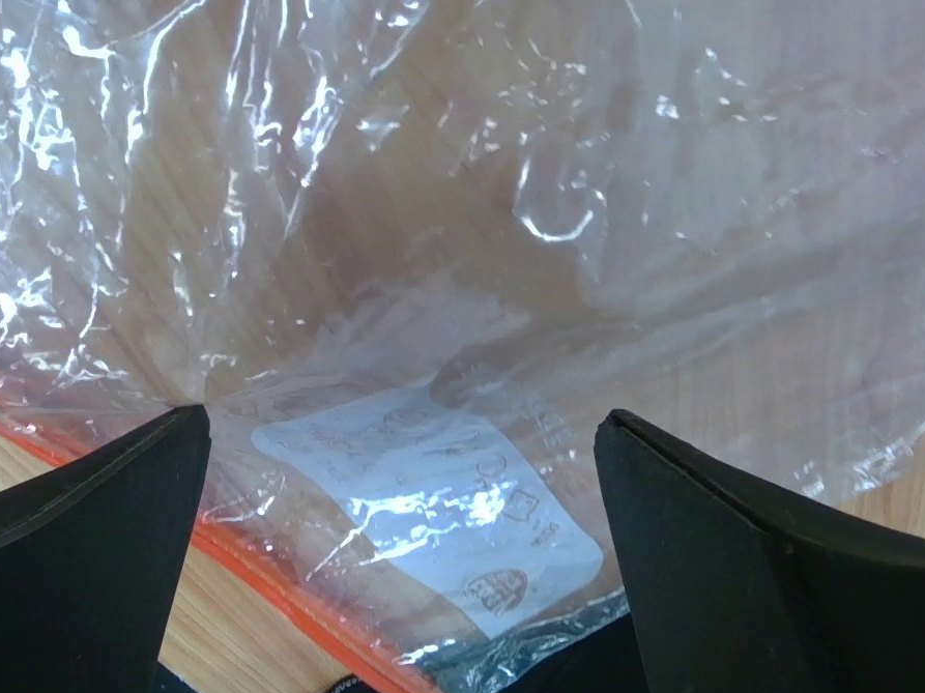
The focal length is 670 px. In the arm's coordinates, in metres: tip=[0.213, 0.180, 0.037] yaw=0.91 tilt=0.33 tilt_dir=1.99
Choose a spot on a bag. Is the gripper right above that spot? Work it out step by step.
Bag: pixel (414, 214)
Going straight down, the gripper lands at: (382, 359)
Offset right in the picture ≈ 0.008 m
Offset up in the picture ≈ 0.039 m
Picture right, in the arm's axes = (cos(yaw), sin(yaw)) = (cos(0.91), sin(0.91)) = (0.614, 0.790)
Picture up, in the arm's axes = (-sin(yaw), cos(yaw)) = (-0.790, 0.614)
Move = offset right × picture right + offset up × picture up = 0.008 × (0.614, 0.790) + 0.039 × (-0.790, 0.614) = (-0.026, 0.030) m
Goal = tip + move = (0.213, 0.180) + (-0.026, 0.030) = (0.187, 0.210) m
Distance to move = √((-0.026)² + 0.030²) = 0.040 m
Lined up (within 0.02 m)? 0.040 ≥ 0.02, so no
